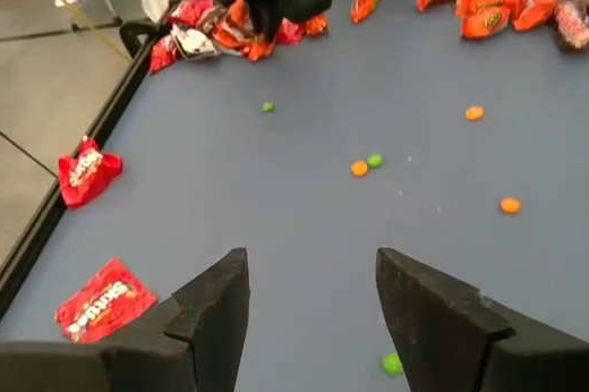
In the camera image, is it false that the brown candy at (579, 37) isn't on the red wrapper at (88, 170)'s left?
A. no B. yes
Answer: A.
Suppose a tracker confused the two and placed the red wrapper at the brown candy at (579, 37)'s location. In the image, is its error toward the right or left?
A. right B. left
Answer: A.
